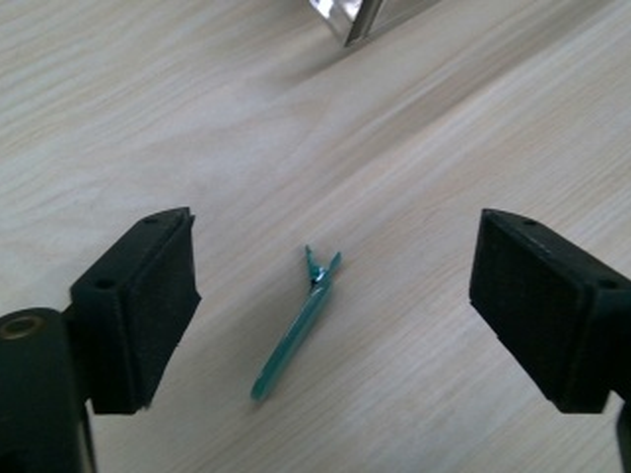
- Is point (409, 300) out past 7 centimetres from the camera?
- Yes
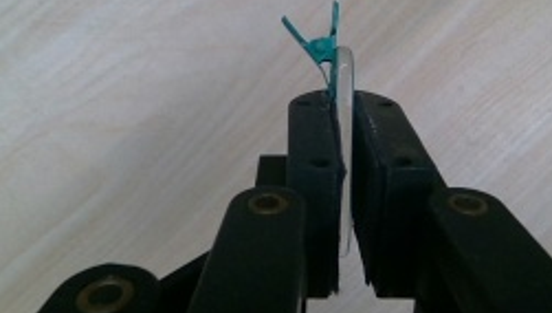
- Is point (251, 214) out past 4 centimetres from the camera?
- Yes
